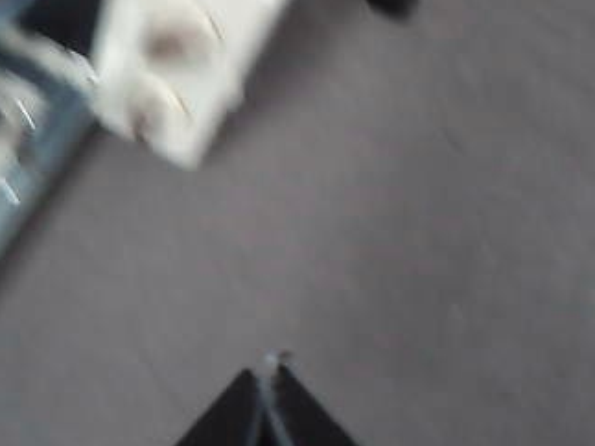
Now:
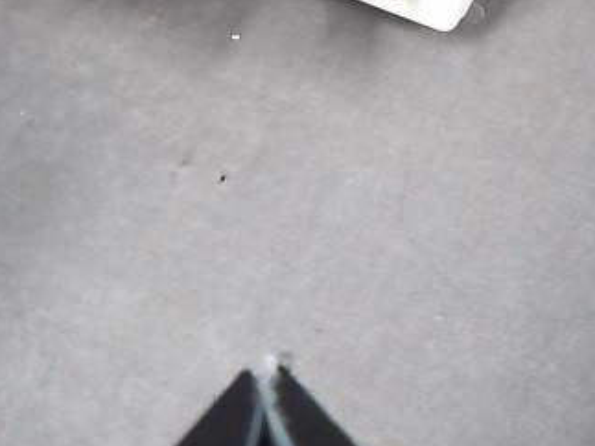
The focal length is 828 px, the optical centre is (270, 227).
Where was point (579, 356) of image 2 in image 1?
out of view
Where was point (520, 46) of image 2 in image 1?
[245, 174]
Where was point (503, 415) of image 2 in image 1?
out of view
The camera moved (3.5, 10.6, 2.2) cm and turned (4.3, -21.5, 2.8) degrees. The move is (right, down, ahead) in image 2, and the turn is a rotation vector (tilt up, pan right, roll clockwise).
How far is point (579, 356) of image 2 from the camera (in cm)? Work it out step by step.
In image 1: out of view, so can't triangulate
Depth ~ 40.4 cm
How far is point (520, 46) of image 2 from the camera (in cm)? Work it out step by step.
In image 1: (245, 174)
Lens distortion: small
With the camera's turn undone = (245, 174) rotated by (-4.3, 21.5, -2.8) degrees = (566, 229)
Shift in y = 229 - 46 = 183 px
Pixels from centre = 229 - 227 = 2 px
Depth = (focal length * move down - pixels from centre * move ahead) / shift = (828 * 10.6 - 2 * 2.2) / 183 = (8776.8 - 4.4) / 183 = 8772.4 / 183 = 47.9 cm
